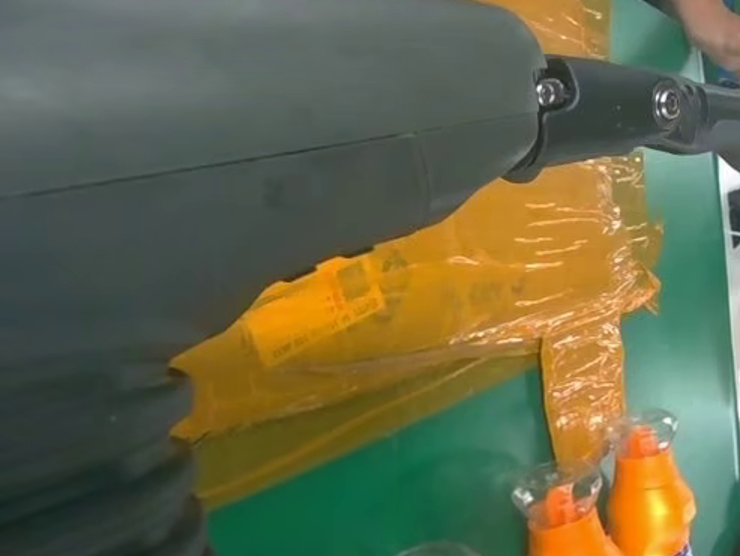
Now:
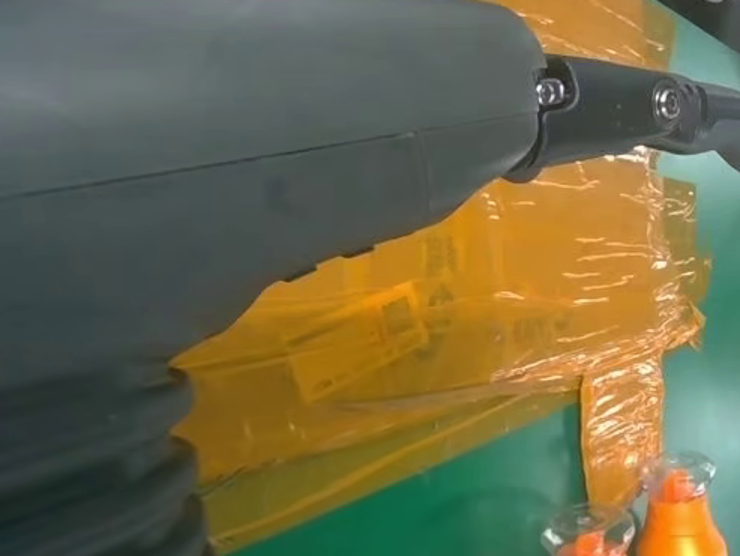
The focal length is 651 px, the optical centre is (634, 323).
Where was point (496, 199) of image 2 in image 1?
hidden
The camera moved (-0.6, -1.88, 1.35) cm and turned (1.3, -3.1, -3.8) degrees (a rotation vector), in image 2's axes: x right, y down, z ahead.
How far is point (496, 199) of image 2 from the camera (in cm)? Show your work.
Same point in image 1: hidden, so can't triangulate
Depth ≈ 37.2 cm
